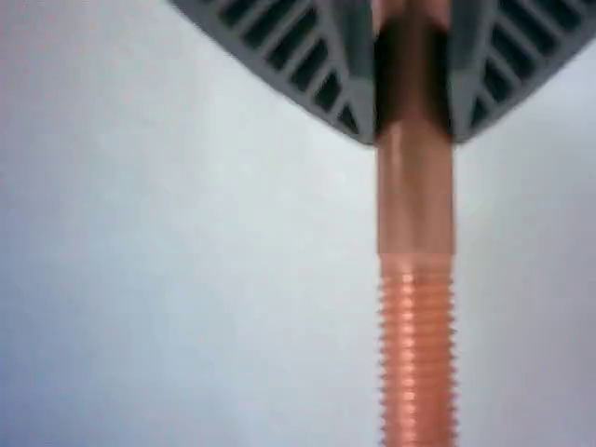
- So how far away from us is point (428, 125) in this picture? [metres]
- Depth: 0.08 metres.
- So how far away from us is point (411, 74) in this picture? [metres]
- Depth: 0.08 metres.
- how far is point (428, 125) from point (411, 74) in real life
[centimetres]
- Around 1 centimetre.
